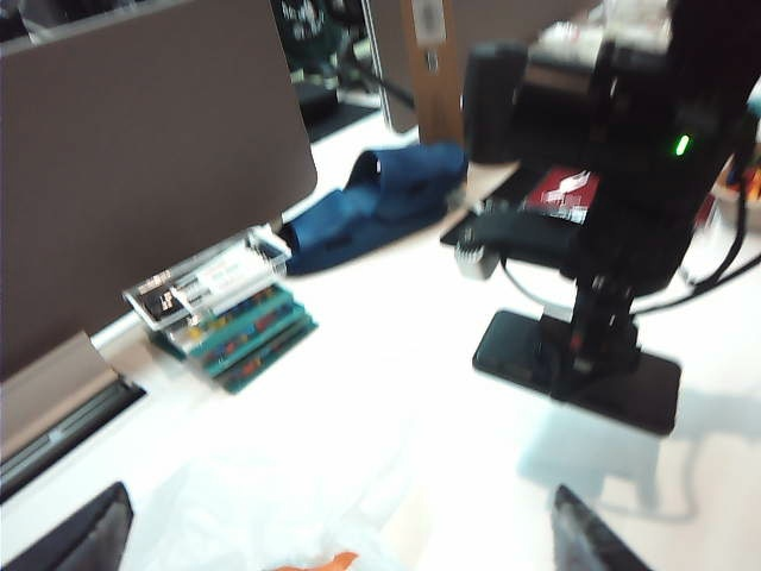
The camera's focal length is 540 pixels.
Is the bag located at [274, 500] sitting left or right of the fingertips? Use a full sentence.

Relative to my fingers, the bag located at [274, 500] is on my left.

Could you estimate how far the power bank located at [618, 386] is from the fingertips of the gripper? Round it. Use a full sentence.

Measured from the fingertips, the power bank located at [618, 386] is 32 centimetres away.

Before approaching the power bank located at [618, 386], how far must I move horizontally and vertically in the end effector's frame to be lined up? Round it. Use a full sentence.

It's 16 centimetres right and 16 centimetres down in the gripper's frame.

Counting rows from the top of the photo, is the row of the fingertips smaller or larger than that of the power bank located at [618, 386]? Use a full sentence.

The row number is larger for the fingertips.

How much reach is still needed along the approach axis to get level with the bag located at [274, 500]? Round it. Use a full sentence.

The along-axis distance from the fingertips to the bag located at [274, 500] works out to 24 centimetres.

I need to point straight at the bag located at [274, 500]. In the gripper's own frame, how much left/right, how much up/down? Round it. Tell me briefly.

Move the gripper 9 centimetres left and 30 centimetres down.

